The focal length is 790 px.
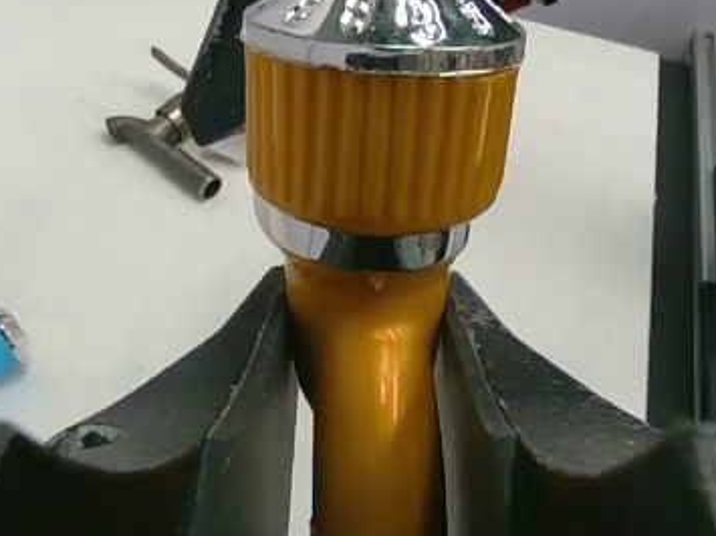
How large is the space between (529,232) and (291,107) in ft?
1.612

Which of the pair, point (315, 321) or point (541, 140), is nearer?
point (315, 321)

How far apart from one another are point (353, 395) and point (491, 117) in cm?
4.6

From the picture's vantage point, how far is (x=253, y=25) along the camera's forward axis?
0.361 ft

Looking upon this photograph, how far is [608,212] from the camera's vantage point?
602 millimetres

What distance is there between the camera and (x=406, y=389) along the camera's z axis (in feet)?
0.397

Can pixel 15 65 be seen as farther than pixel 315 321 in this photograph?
Yes

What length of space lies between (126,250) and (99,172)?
0.081 meters

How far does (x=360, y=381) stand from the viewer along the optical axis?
120 mm

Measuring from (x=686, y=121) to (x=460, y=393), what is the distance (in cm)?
66.5

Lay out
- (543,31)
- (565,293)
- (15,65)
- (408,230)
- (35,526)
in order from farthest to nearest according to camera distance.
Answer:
(543,31)
(15,65)
(565,293)
(408,230)
(35,526)

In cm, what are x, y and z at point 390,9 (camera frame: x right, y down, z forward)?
(0.4, -3.5, 10.3)

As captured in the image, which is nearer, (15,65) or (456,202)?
(456,202)

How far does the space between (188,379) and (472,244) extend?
48.5cm

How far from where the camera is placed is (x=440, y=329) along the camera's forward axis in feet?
0.418

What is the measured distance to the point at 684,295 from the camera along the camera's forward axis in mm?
559

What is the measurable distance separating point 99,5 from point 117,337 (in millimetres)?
372

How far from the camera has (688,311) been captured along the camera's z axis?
1.803ft

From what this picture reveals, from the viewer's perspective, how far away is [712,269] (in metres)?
0.567

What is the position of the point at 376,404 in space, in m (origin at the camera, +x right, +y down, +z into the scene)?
(0.003, 0.020, 0.120)

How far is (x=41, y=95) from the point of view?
0.626 meters

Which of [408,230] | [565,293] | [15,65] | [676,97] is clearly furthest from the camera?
[676,97]

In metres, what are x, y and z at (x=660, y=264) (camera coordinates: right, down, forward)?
(0.222, -0.002, 0.575)
